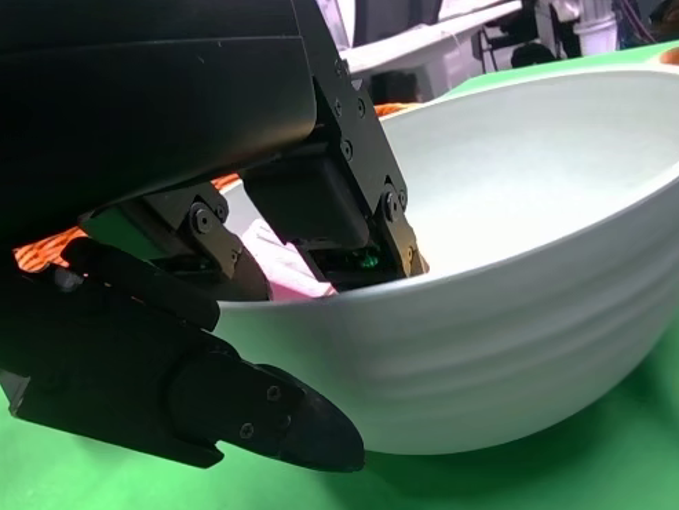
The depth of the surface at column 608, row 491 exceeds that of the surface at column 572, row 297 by 4.4 cm.
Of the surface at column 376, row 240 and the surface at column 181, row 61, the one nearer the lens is the surface at column 181, row 61.
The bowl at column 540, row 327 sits 11.9 cm from the camera.
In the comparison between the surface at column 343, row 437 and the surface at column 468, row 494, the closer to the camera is the surface at column 343, row 437.
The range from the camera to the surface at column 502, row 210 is 25.6 cm.
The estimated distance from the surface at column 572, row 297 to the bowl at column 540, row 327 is 0.9 cm.
